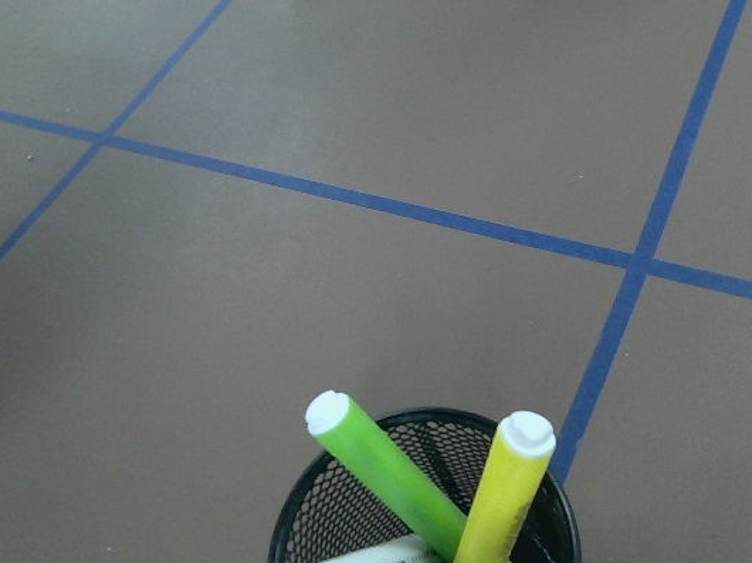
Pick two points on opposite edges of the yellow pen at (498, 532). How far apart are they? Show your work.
Physical size ≈ 1.3 cm
Opposite edges: (467, 522), (516, 539)
Apparent size = sqrt((516 - 467)^2 + (539 - 522)^2) = 52 px
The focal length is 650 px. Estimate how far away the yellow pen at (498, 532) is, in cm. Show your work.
Depth = focal length * physical size / apparent size = 650 * 1.3 / 52 = 16.2 cm
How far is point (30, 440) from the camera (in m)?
0.361
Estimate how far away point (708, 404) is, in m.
0.285
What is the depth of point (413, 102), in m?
0.432
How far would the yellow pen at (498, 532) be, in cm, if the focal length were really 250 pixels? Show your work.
Depth = focal length * physical size / apparent size = 250 * 1.3 / 52 = 6.2 cm
